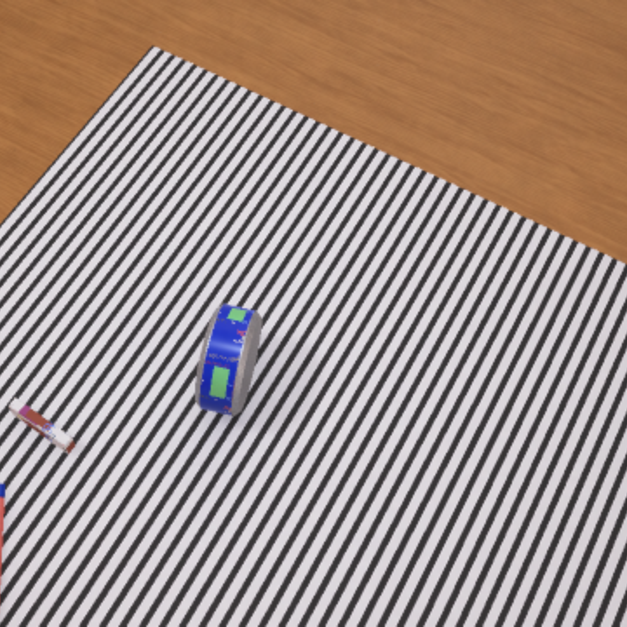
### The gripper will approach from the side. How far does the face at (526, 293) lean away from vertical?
~90°.

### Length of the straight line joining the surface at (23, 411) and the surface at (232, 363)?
~177 millimetres.

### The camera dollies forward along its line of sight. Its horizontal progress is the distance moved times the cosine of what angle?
~61°.

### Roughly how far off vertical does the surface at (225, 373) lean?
~50°.

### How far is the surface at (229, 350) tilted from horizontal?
~16°.

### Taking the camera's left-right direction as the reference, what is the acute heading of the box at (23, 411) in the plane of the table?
~34°.

